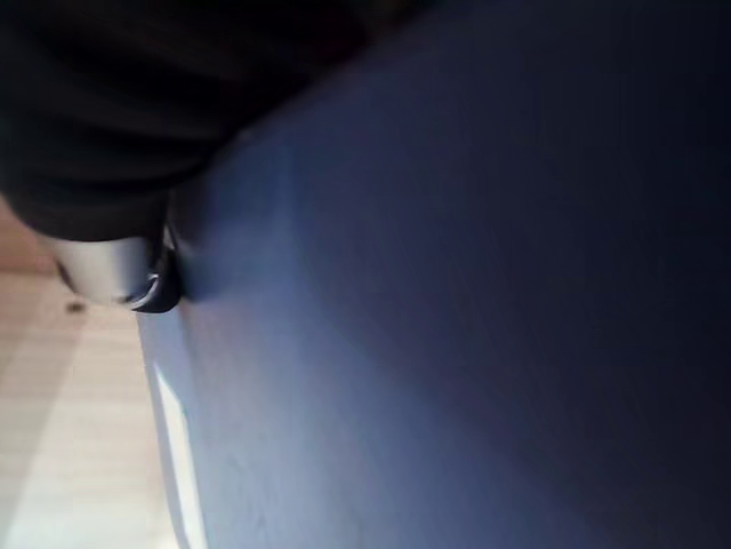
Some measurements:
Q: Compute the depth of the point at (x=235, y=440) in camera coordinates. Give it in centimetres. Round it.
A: ~10 cm
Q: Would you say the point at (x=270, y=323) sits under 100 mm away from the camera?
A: Yes
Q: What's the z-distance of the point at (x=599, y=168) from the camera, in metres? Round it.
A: ~0.03 m
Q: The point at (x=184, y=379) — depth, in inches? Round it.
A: ~5 in
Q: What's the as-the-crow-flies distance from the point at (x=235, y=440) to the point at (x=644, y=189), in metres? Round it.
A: ~0.10 m
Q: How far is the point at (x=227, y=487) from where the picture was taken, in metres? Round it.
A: ~0.11 m
